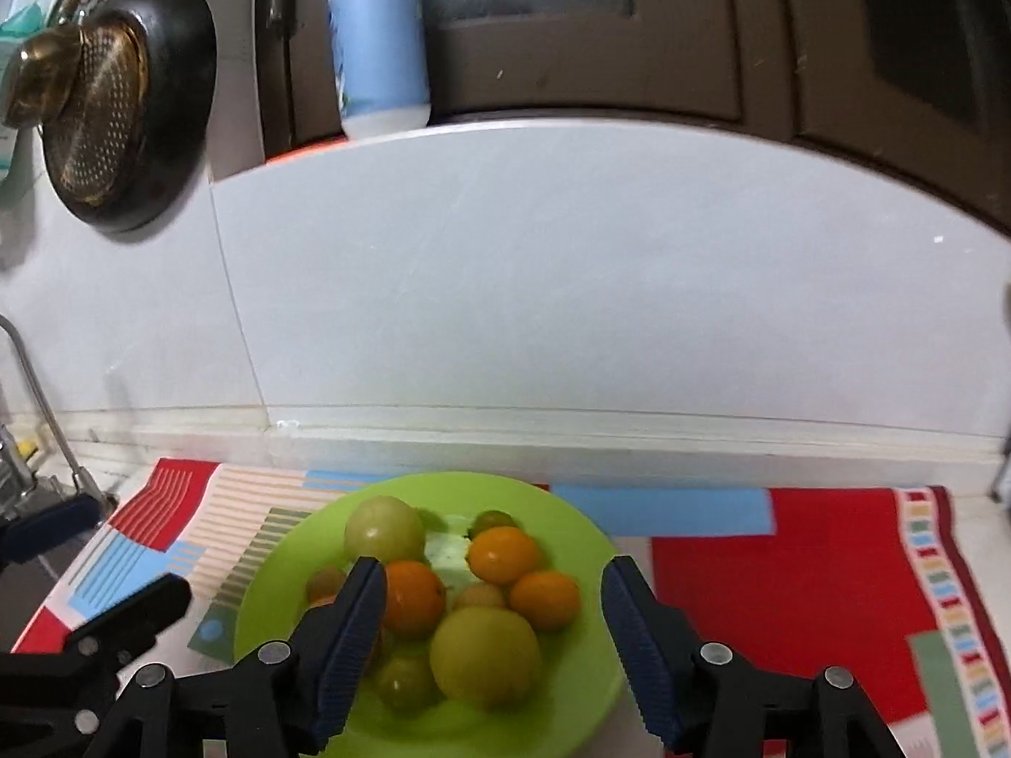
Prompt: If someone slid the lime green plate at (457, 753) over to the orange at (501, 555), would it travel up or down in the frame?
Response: up

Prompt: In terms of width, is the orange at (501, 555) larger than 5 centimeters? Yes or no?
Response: no

